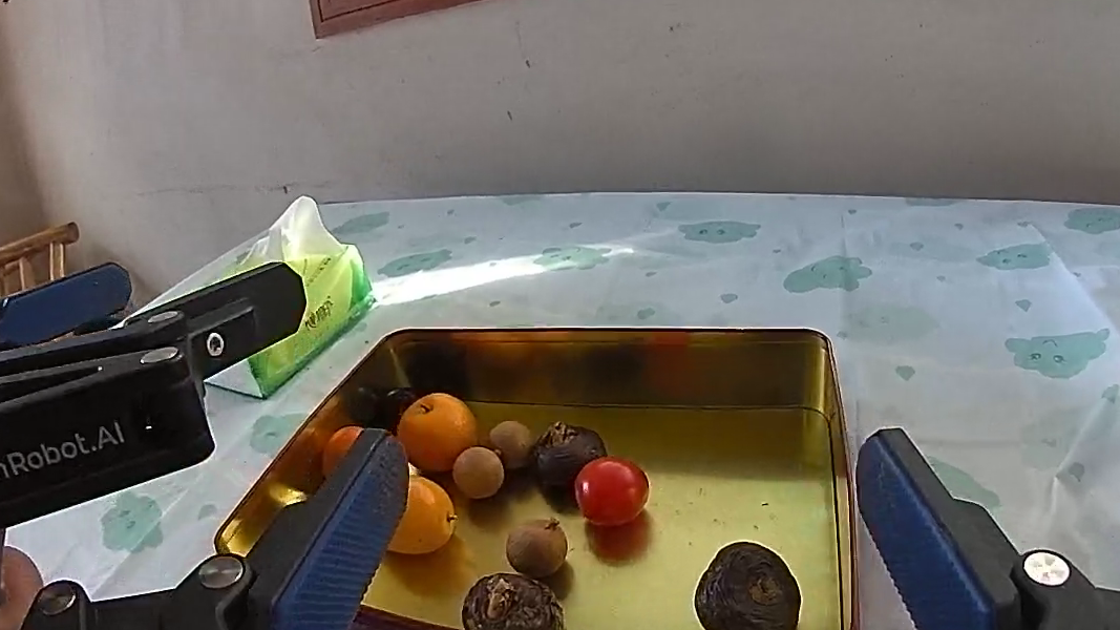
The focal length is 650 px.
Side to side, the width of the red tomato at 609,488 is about 1.2 inches.
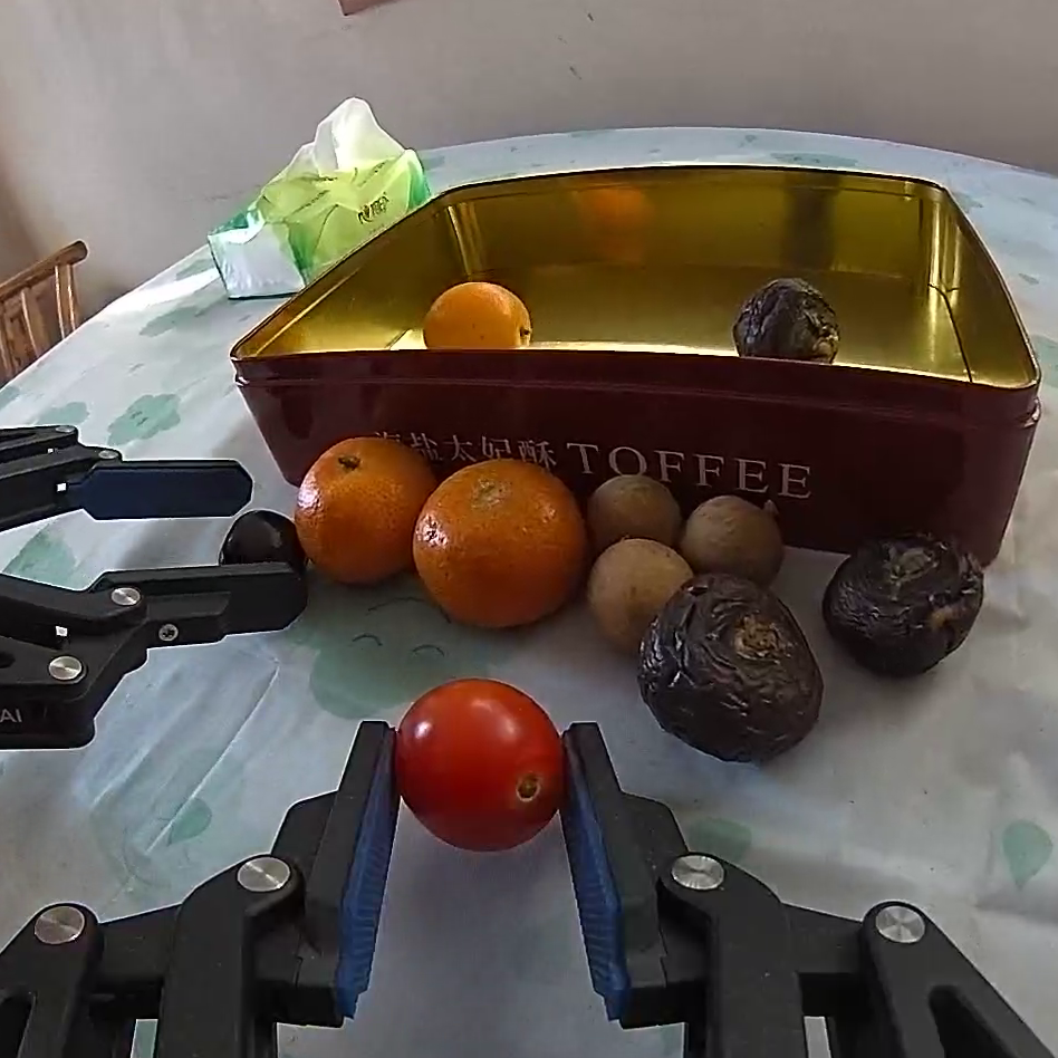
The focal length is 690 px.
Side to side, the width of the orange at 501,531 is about 1.6 inches.
